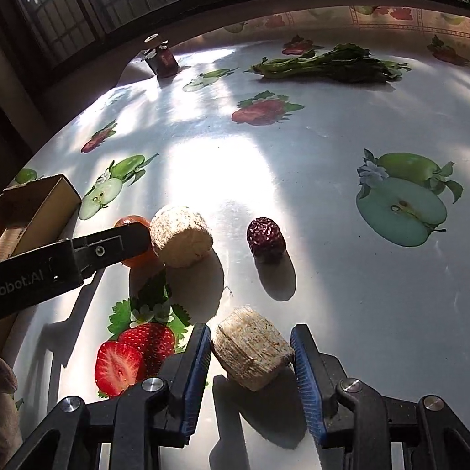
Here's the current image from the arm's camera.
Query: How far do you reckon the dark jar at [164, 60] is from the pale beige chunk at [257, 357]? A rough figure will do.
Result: About 24 inches apart.
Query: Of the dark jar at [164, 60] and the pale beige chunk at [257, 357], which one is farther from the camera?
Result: Looks like the dark jar.
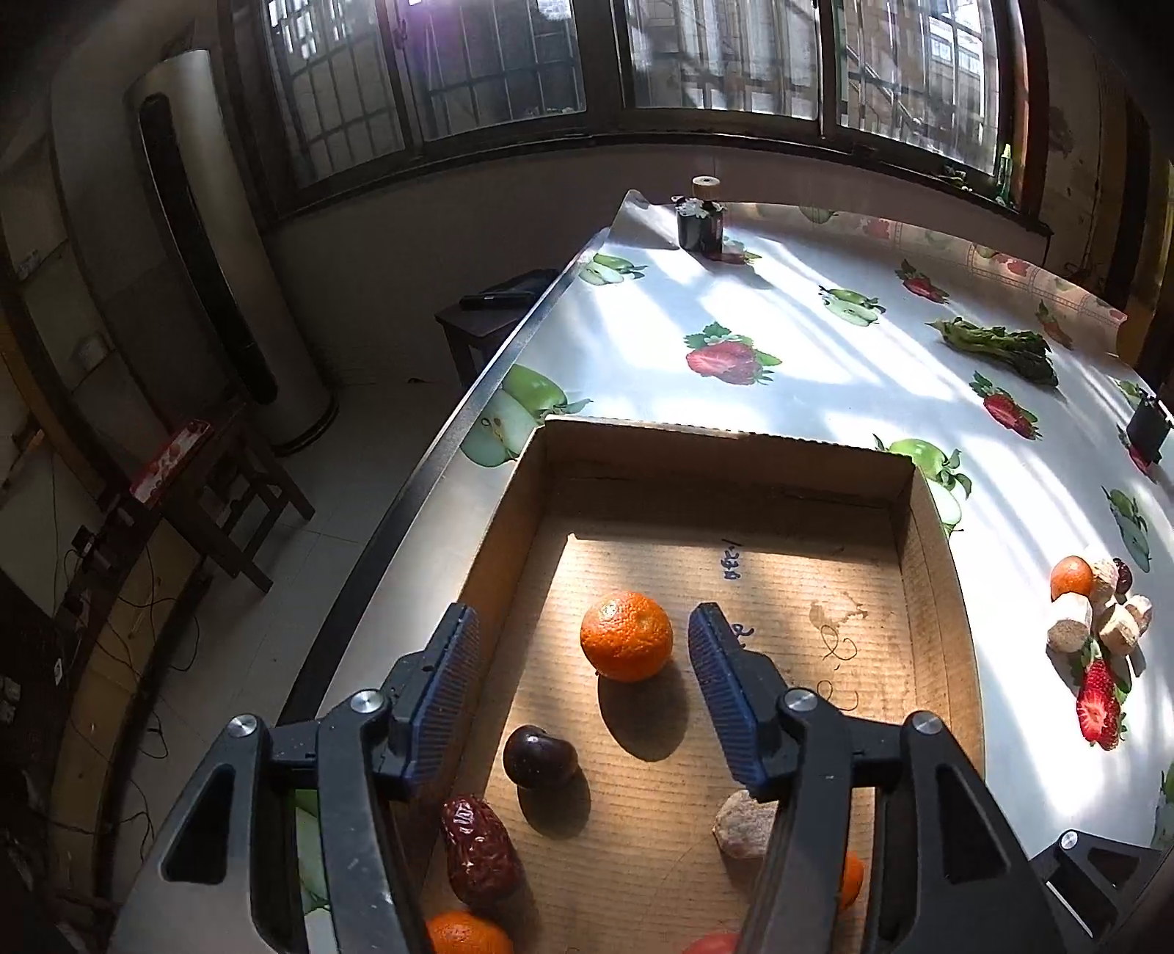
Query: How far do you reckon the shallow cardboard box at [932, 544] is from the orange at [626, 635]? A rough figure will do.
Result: About 6 inches apart.
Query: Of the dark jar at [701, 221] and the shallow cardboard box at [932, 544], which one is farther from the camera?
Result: Looks like the dark jar.
